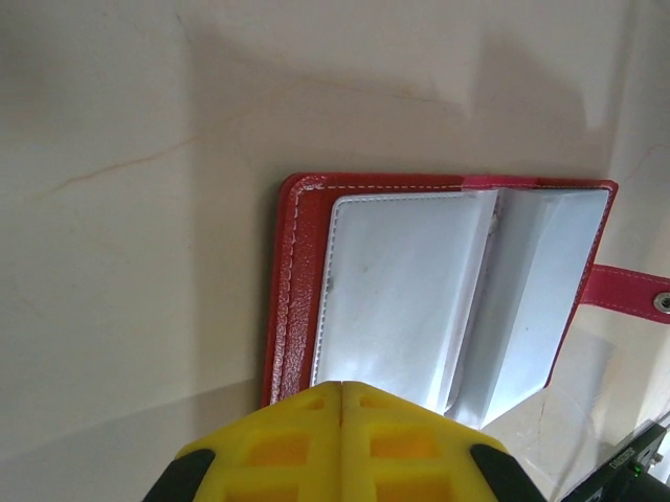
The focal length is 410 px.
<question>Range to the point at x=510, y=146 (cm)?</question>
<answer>Estimated at 13.4 cm.</answer>
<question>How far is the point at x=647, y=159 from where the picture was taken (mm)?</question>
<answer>Roughly 195 mm from the viewpoint.</answer>
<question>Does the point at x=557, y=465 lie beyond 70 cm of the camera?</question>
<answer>no</answer>
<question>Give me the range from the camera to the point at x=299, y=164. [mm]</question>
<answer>About 93 mm from the camera.</answer>
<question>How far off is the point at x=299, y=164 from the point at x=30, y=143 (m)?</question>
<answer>About 0.050 m apart.</answer>
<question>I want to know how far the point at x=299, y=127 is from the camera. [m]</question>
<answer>Estimated at 0.090 m.</answer>
